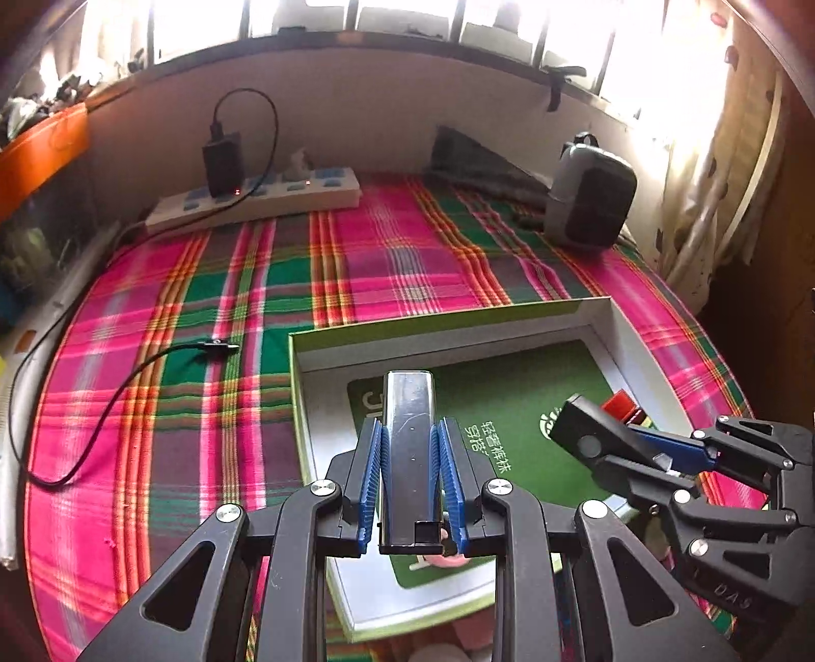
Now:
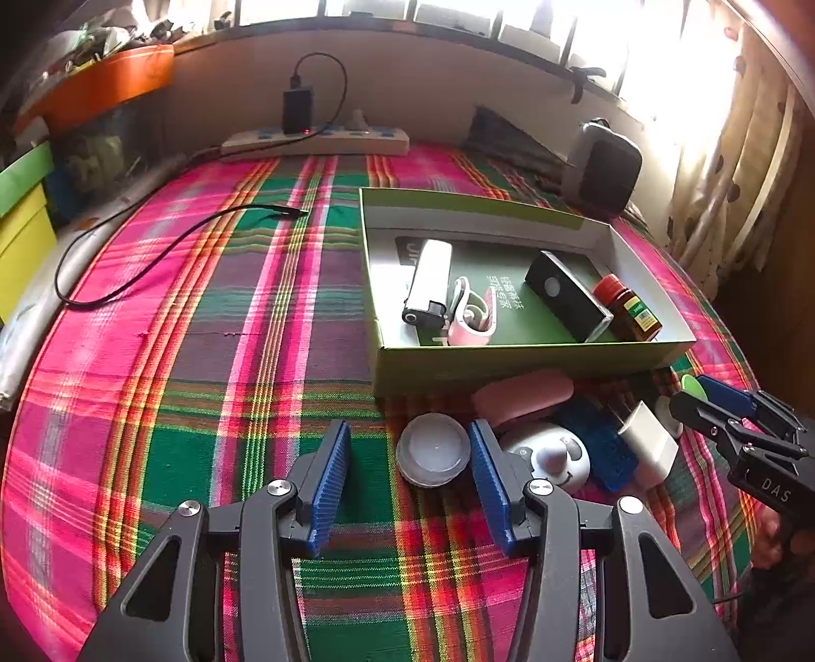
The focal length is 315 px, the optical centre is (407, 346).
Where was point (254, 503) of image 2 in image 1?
on the gripper
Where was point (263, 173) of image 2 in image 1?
[190, 264]
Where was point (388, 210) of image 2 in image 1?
[333, 351]
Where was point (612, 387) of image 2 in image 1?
hidden
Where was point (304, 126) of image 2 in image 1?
[234, 184]
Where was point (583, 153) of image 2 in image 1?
[571, 184]
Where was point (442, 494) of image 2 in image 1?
out of view
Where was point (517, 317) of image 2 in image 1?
hidden
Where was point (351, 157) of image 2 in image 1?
[292, 219]
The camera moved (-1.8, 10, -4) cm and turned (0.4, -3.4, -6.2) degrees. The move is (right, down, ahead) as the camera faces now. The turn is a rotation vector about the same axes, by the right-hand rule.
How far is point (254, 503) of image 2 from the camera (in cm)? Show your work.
Match in image 1: it moves with the camera, so can't triangulate
Estimated depth ≈ 6.8 cm
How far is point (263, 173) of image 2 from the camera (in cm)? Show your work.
Match in image 1: (190, 264)
Lens distortion: too large to triangulate
Estimated depth ≈ 29.0 cm
